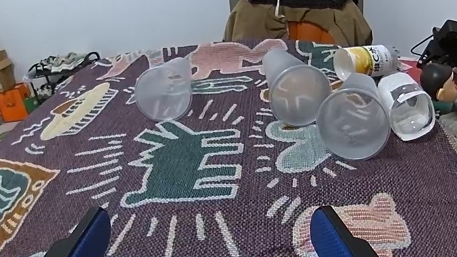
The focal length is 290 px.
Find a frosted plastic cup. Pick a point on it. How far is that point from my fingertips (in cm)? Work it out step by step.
Where the fingertips would meet: at (211, 211), depth ≈ 12.9 cm
Frosted plastic cup: at (298, 87), depth ≈ 36.1 cm
Ahead = object depth - fingertip depth = 36.1 - 12.9 = 23.2 cm
Right of the fingertips ≈ 11.7 cm
Down from the fingertips ≈ -9.7 cm
Total distance = √(ahead² + right² + down²) = √(23.2² + 11.7² + (-9.7)²) = 27.7 cm
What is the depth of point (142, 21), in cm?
189.0
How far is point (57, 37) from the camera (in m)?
2.028
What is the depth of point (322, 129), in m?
0.319
